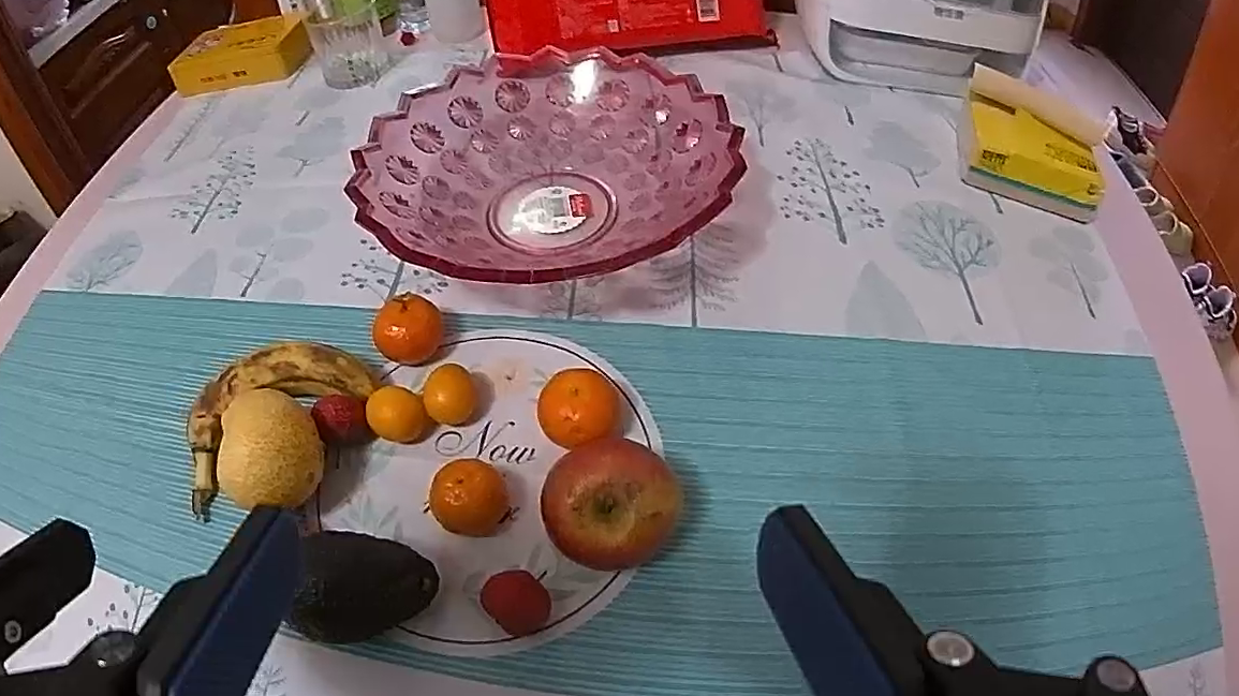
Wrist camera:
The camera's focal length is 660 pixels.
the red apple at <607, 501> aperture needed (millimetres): 63
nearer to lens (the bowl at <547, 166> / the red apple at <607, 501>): red apple
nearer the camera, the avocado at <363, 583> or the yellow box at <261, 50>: avocado
